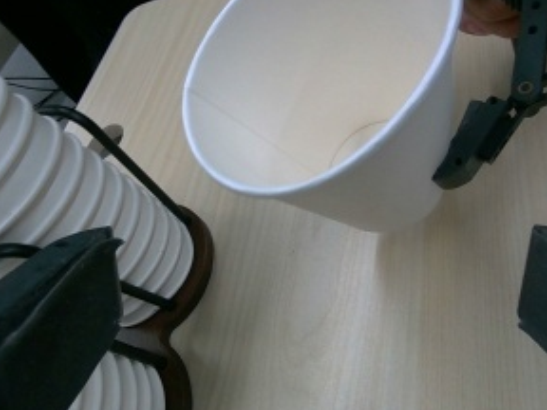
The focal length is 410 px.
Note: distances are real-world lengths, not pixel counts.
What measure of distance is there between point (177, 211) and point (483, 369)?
210mm

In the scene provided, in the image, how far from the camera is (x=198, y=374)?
0.255 m

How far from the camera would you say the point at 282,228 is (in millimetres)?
282

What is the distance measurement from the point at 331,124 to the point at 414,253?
0.090 meters

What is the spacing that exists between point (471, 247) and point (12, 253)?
9.01 inches

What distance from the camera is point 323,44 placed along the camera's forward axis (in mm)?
192

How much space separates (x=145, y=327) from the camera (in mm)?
274

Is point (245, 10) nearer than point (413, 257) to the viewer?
Yes

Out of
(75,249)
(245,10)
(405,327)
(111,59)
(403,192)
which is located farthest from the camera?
(111,59)

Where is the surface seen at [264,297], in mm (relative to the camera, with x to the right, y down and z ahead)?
(-5, 59, 262)

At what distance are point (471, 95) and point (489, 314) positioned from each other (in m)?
0.146

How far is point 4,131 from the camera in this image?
0.183 meters

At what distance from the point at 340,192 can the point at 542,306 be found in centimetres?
7.6

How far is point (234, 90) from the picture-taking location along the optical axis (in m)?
0.187

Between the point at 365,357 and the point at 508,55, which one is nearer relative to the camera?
the point at 365,357

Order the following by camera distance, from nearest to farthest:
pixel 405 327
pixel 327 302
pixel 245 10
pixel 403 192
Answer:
pixel 403 192, pixel 245 10, pixel 405 327, pixel 327 302

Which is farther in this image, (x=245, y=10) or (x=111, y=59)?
(x=111, y=59)

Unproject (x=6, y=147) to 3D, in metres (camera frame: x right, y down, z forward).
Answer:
(-0.116, -0.025, 0.182)

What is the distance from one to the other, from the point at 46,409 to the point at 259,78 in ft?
0.520

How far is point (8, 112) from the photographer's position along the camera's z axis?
0.612ft

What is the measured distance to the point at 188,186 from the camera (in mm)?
343

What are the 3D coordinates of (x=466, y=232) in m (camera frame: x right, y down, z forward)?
(0.108, 0.015, 0.227)

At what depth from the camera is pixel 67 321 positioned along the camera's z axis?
7.0cm
